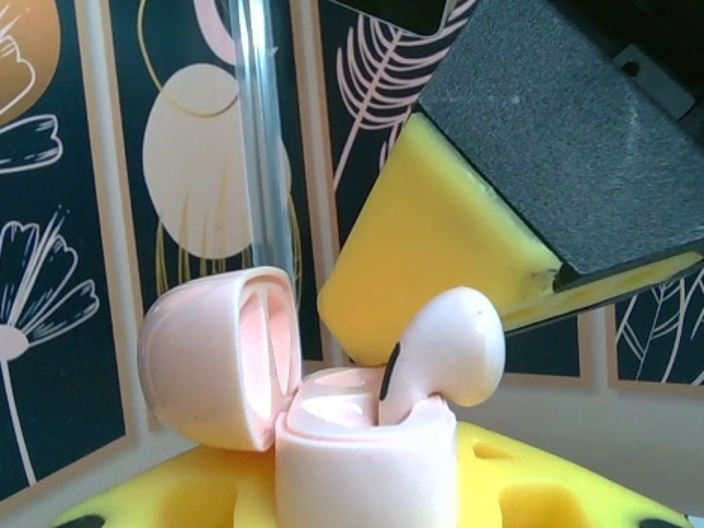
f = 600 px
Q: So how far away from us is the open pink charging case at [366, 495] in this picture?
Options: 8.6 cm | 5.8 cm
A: 5.8 cm
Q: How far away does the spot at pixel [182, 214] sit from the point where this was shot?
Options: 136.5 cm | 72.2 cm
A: 72.2 cm
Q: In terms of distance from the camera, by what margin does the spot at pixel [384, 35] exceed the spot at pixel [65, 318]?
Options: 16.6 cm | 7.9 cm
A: 16.6 cm
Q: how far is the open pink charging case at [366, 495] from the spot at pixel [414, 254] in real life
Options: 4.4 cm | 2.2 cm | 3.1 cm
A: 4.4 cm
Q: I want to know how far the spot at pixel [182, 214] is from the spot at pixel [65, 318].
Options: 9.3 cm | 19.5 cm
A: 19.5 cm
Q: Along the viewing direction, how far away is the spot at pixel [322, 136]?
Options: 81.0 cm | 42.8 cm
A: 81.0 cm
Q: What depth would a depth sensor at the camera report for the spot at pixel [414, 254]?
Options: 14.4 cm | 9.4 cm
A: 9.4 cm
